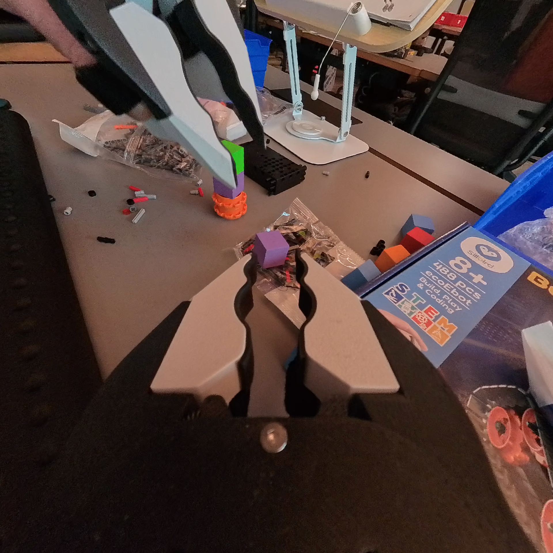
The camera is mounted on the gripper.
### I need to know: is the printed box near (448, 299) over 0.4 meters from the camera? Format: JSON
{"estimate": false}

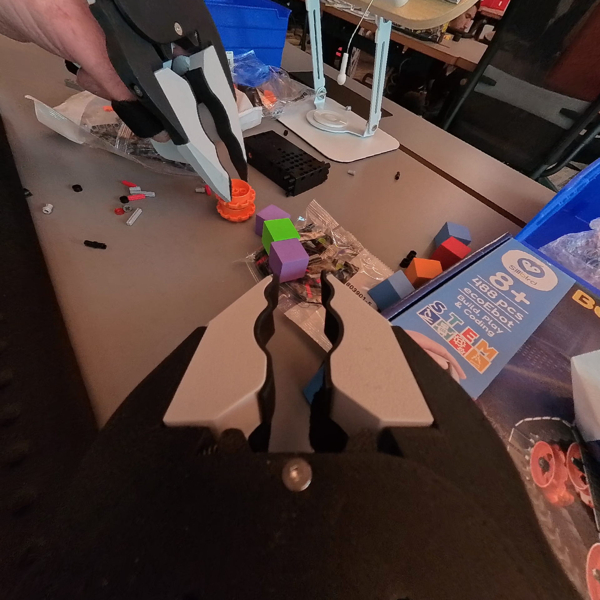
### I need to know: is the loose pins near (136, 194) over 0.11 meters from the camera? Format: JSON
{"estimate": true}

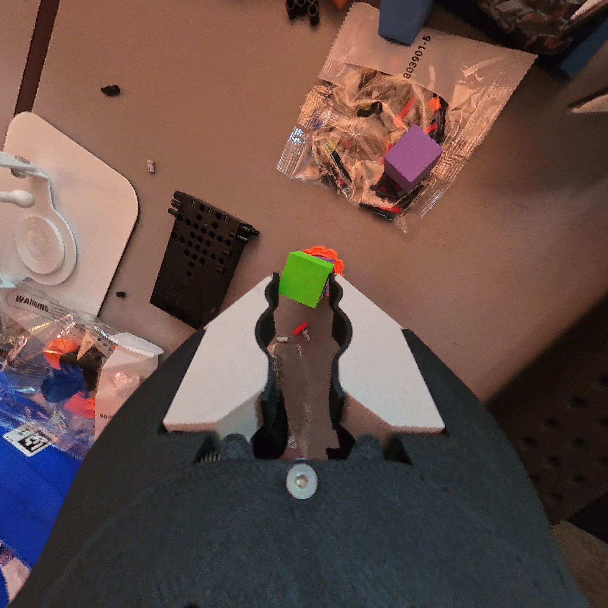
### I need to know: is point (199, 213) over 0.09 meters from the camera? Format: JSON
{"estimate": true}

